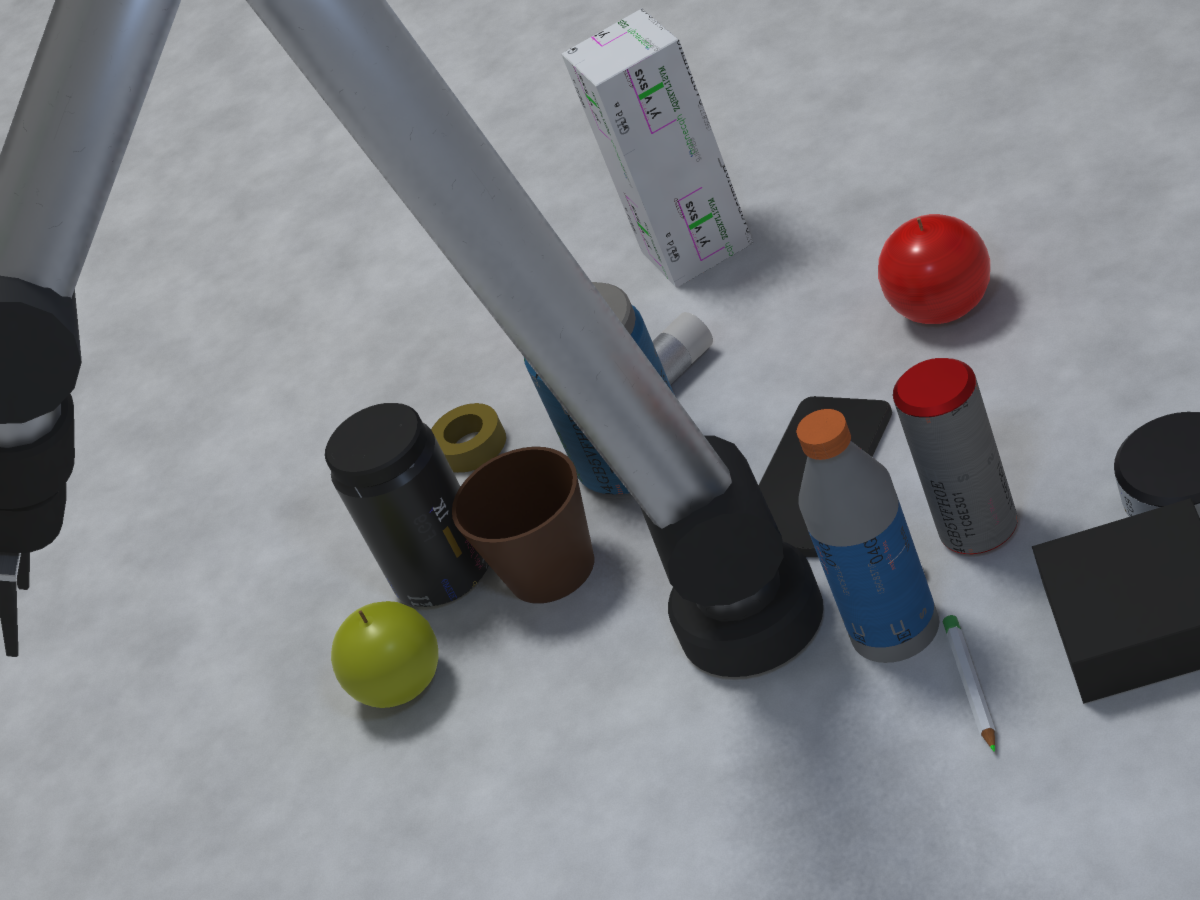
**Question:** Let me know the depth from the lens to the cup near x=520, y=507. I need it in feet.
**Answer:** roughly 5.5 feet

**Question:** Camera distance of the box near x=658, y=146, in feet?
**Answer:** roughly 5.8 feet

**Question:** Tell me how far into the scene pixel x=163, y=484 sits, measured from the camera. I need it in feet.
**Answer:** roughly 6.2 feet

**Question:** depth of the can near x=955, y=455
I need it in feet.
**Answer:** roughly 4.8 feet

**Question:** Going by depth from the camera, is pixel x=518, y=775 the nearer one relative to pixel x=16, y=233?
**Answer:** no

